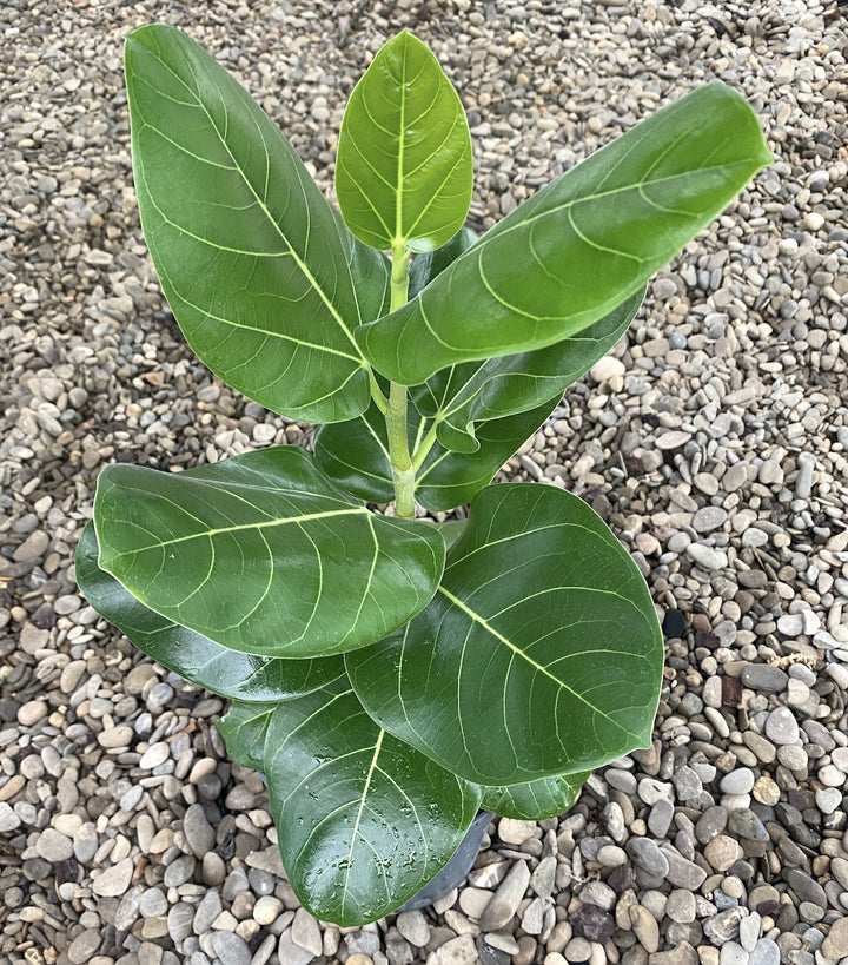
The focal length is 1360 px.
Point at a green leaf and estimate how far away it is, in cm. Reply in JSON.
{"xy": [578, 239], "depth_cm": 50.2}
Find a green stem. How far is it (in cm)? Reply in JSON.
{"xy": [399, 407], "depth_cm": 67.8}
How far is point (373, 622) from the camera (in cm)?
61.0
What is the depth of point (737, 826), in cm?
94.2
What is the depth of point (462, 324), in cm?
52.5
